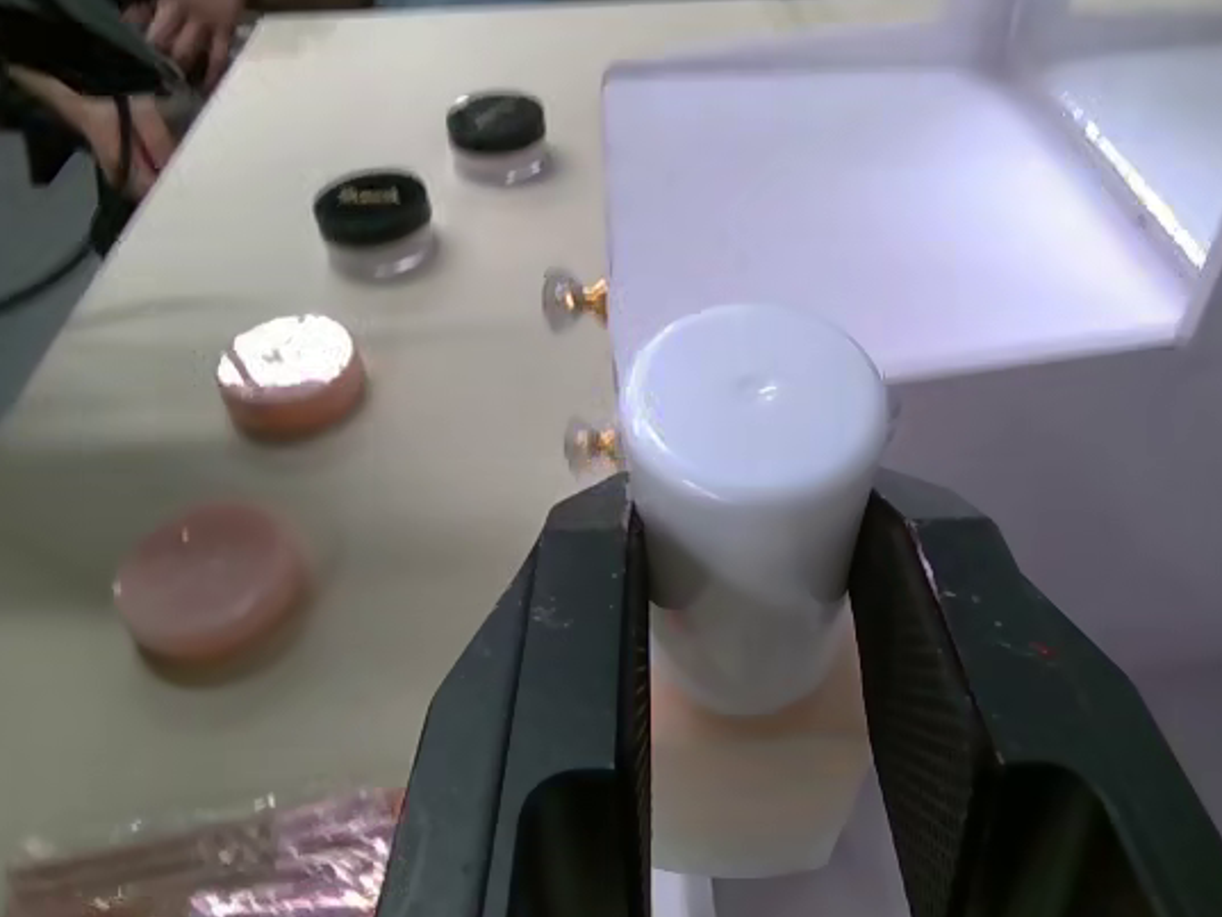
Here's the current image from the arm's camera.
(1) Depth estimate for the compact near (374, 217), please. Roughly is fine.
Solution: Maybe 41 cm.
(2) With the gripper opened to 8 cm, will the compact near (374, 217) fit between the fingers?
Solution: Yes.
